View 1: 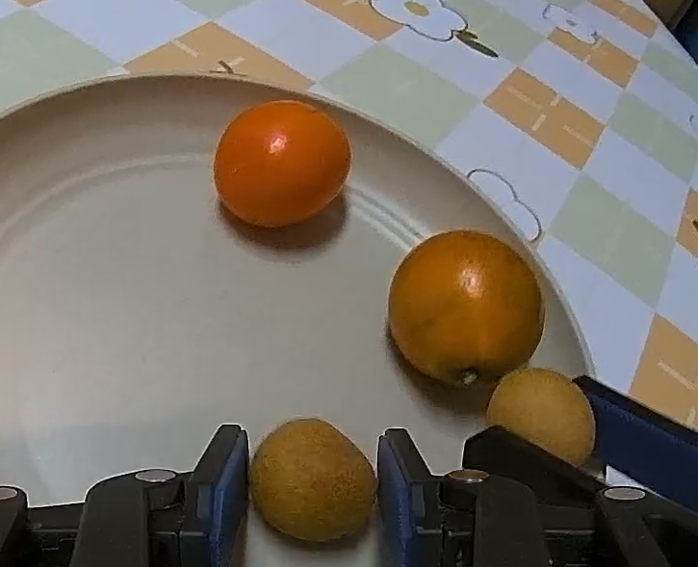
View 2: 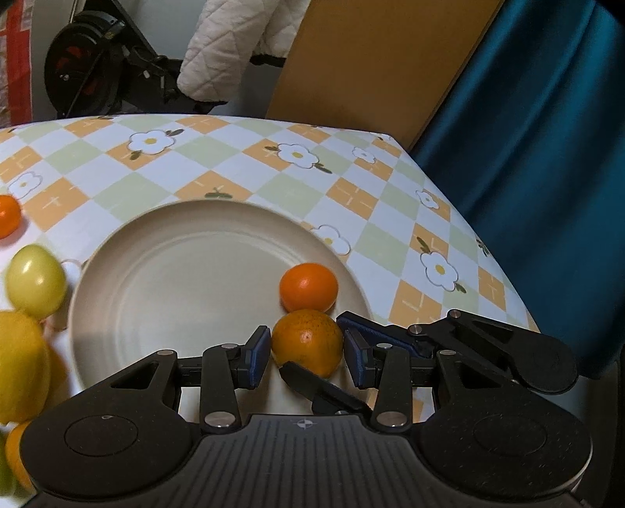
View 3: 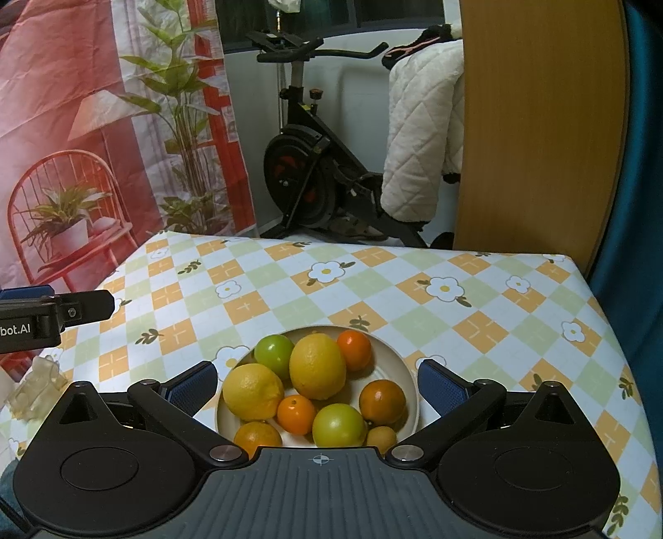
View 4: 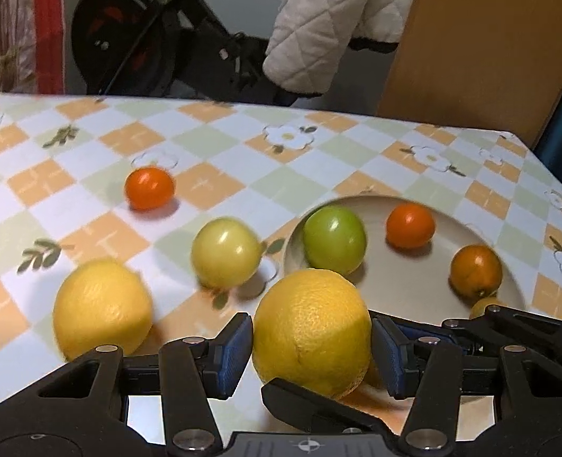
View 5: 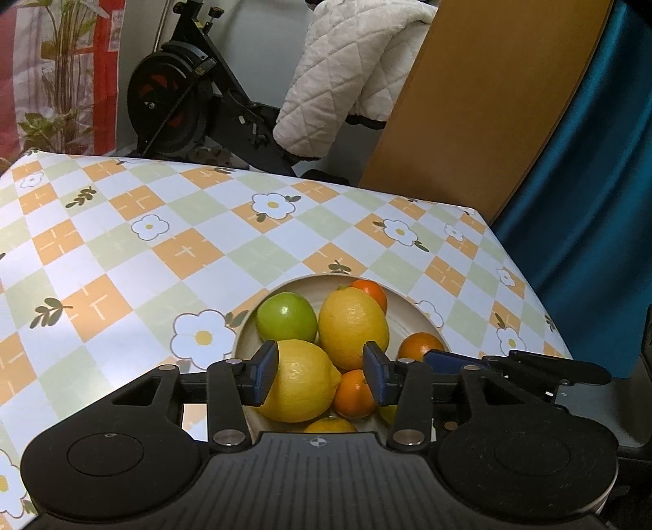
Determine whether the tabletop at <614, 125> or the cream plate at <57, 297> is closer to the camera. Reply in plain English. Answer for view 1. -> The cream plate is nearer.
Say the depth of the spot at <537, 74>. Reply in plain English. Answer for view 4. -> The depth is 542 mm.
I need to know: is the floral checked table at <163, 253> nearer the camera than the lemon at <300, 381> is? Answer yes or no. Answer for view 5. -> No.
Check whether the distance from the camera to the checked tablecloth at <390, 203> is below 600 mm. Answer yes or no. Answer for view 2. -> Yes.
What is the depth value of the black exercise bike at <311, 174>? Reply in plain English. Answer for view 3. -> It's roughly 1230 mm from the lens.
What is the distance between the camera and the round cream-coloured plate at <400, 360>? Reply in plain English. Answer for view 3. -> Around 295 mm.
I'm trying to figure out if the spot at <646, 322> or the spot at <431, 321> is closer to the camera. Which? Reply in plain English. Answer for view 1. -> the spot at <431, 321>
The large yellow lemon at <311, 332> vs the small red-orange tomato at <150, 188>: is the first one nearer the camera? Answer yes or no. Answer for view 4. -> Yes.
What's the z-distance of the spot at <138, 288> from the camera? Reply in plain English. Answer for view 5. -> Estimated at 238 mm.
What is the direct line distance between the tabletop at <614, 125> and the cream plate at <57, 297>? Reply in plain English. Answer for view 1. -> ~288 mm
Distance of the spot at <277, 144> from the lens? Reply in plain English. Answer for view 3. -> It's about 1271 mm away.
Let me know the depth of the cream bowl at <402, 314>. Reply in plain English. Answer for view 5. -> Depth: 287 mm.
